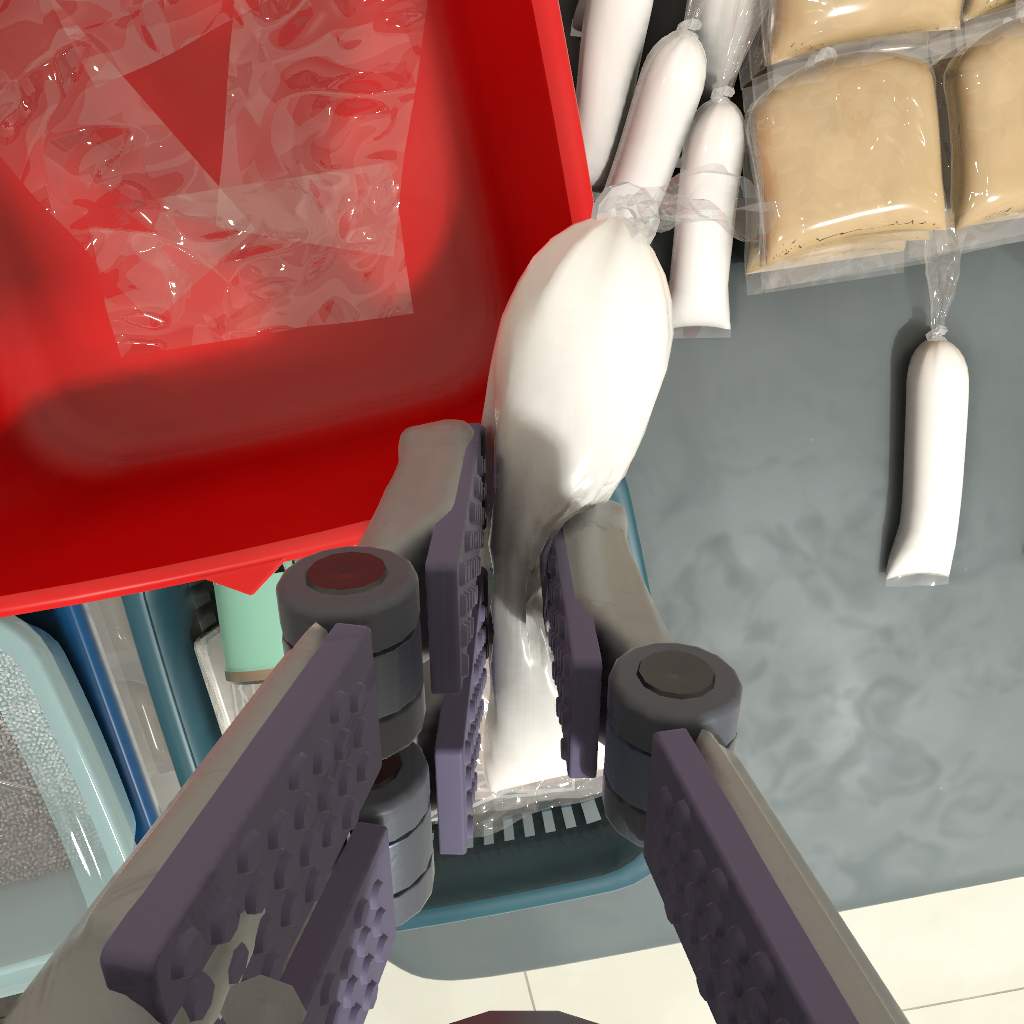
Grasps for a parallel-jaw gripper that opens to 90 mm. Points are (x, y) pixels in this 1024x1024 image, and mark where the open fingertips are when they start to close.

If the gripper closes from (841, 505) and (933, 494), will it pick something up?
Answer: No

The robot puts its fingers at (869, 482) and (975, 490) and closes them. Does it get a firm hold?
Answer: Yes

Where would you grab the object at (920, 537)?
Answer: [[878, 461], [971, 452]]

